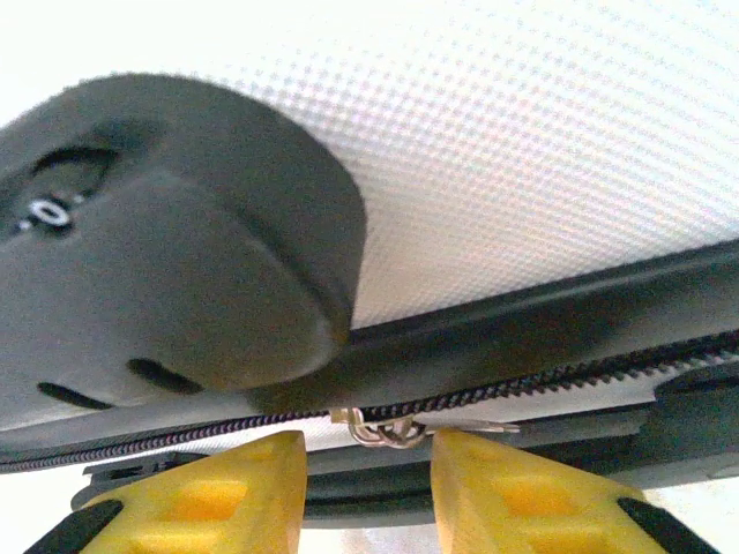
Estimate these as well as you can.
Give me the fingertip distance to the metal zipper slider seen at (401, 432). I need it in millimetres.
8 millimetres
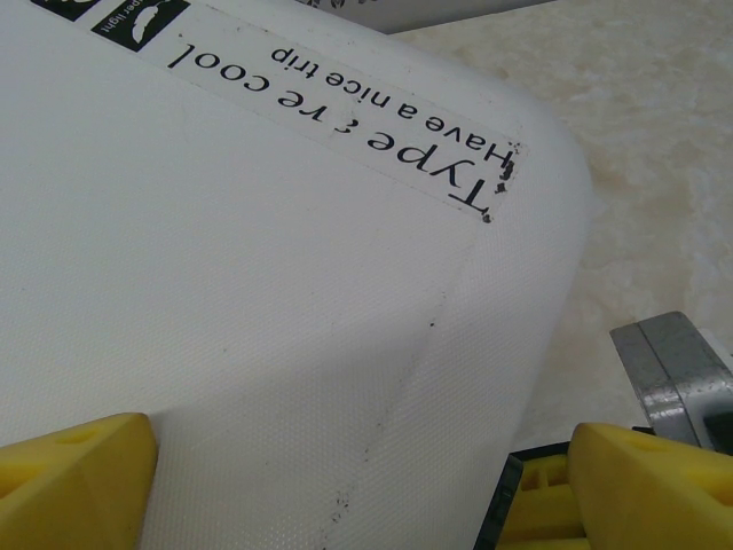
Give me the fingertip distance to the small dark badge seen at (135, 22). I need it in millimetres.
147 millimetres
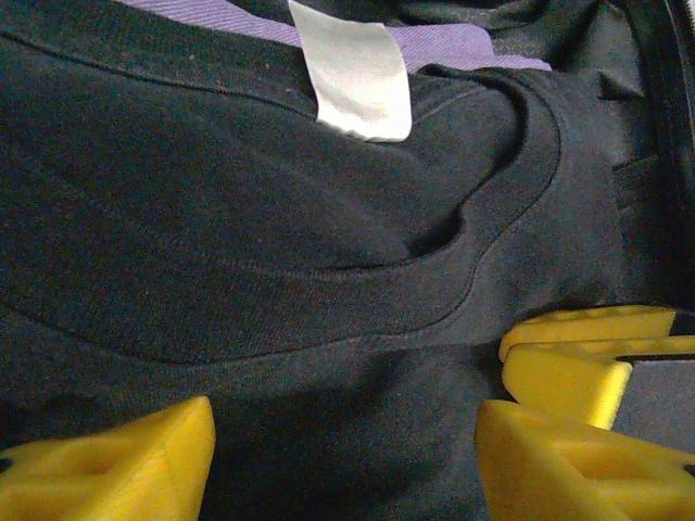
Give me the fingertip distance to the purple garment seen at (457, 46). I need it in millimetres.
175 millimetres
